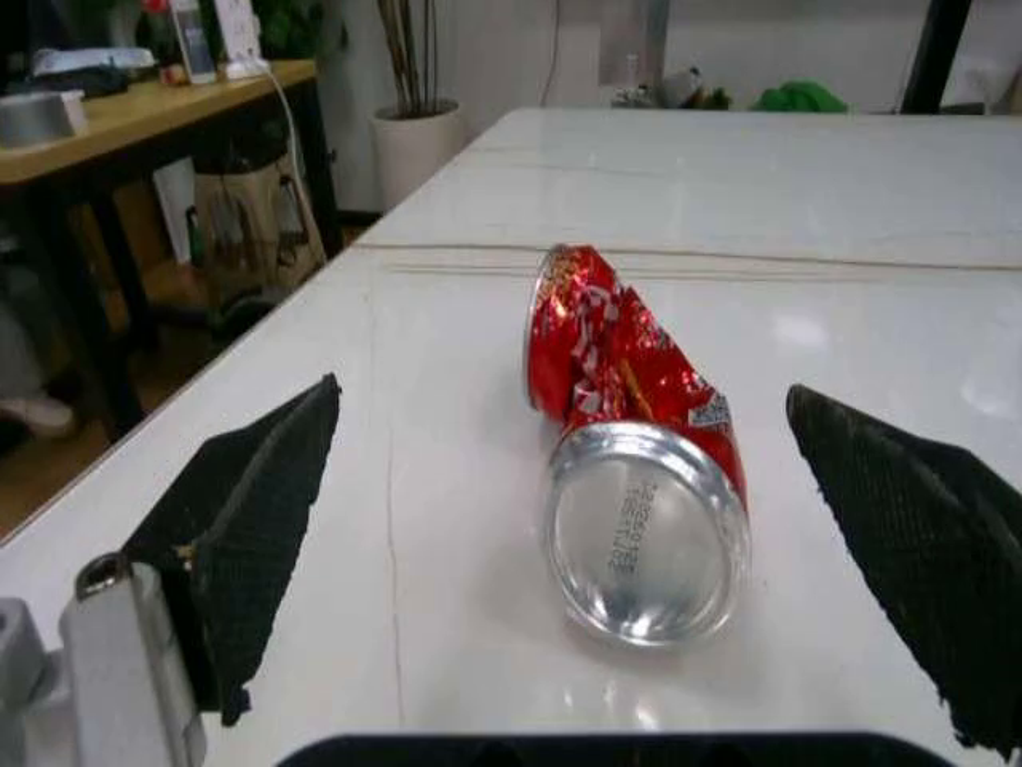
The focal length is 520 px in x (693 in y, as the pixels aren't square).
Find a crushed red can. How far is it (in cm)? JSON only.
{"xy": [647, 520], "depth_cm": 12.5}
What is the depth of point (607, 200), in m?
0.408
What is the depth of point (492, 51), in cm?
224.6
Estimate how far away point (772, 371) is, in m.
0.237
